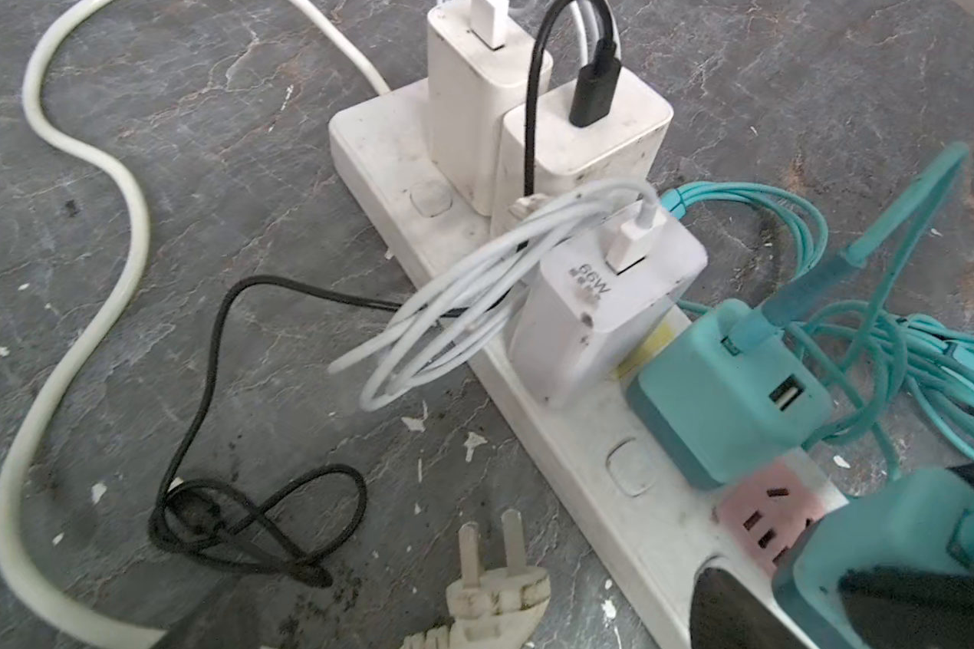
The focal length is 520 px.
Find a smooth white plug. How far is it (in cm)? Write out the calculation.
Location: (501, 600)
Edges: (448, 589), (533, 631)
Apparent size = √((533 - 448)² + (631 - 589)²) = 95 px
Real size ≈ 3.0 cm
Distance = focal length · real size / apparent size = 520 · 3.0 / 95 = 16.4 cm
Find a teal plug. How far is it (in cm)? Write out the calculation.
Location: (731, 408)
Edges: (663, 448), (789, 350)
Apparent size = √((789 - 663)² + (448 - 350)²) = 160 px
Real size ≈ 4.9 cm
Distance = focal length · real size / apparent size = 520 · 4.9 / 160 = 15.9 cm
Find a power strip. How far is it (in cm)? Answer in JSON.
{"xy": [643, 517], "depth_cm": 16.9}
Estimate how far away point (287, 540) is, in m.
0.178
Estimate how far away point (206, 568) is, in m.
0.176
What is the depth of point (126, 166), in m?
0.244
